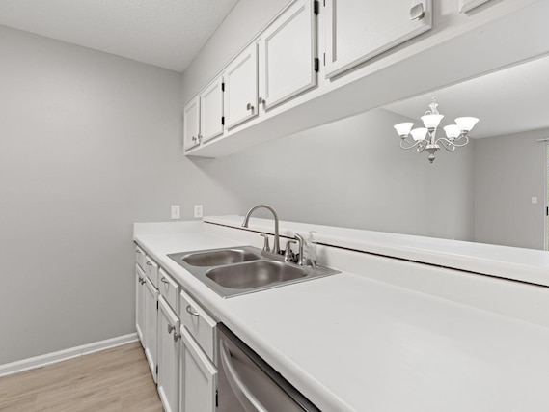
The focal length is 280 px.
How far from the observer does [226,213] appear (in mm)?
2758

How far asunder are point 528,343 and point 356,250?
2.08ft

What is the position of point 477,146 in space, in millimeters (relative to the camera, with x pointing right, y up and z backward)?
(4296, 1267, -5872)

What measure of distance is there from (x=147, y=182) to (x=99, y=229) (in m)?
0.52

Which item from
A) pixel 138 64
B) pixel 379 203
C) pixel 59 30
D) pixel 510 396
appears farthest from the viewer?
pixel 379 203

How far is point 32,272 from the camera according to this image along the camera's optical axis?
81.3 inches

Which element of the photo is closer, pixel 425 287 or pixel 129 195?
pixel 425 287

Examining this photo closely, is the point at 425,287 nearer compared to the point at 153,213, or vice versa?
the point at 425,287

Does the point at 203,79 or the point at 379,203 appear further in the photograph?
the point at 379,203

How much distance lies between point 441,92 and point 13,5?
13.0ft

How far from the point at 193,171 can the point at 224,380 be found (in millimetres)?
2047

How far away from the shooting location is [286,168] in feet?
10.0

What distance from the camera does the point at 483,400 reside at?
1.43 ft

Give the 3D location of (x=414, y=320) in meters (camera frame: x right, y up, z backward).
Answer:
(0.38, -0.31, -0.75)

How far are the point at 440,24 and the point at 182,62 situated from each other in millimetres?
2221

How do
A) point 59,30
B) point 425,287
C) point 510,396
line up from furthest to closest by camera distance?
point 59,30, point 425,287, point 510,396

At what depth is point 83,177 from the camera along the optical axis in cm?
220

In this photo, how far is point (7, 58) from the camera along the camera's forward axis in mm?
1951

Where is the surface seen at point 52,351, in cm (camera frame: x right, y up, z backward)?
(-167, -110, -211)

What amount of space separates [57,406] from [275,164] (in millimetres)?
2467

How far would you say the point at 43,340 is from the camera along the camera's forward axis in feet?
6.85

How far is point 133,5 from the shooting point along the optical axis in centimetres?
170

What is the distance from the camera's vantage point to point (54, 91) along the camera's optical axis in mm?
2101
